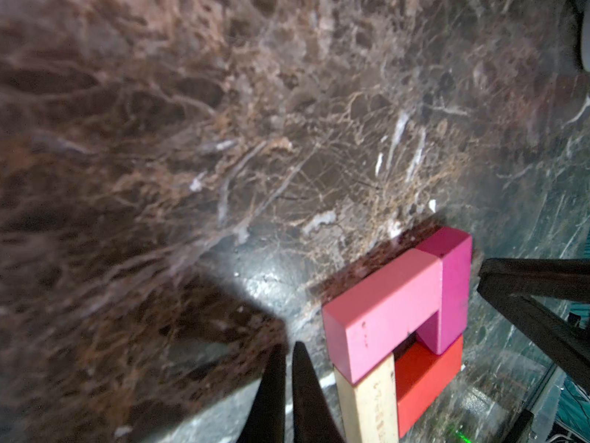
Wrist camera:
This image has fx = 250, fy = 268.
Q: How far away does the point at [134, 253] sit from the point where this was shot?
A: Approx. 6.3 cm
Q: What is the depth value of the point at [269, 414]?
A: Approx. 6.4 cm
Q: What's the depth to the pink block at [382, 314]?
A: Approx. 10.3 cm
